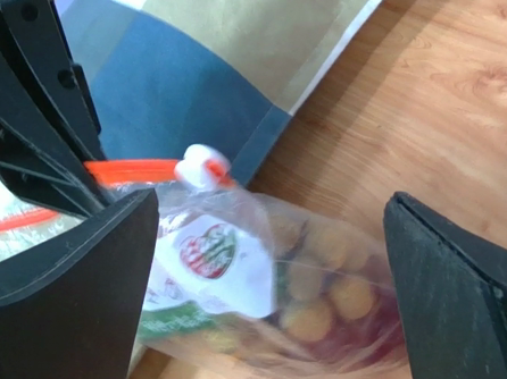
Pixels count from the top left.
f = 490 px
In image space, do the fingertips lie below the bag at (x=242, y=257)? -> no
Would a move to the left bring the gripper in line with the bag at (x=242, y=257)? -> yes
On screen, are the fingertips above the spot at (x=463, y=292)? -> yes
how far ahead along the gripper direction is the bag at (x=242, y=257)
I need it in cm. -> 1.3cm
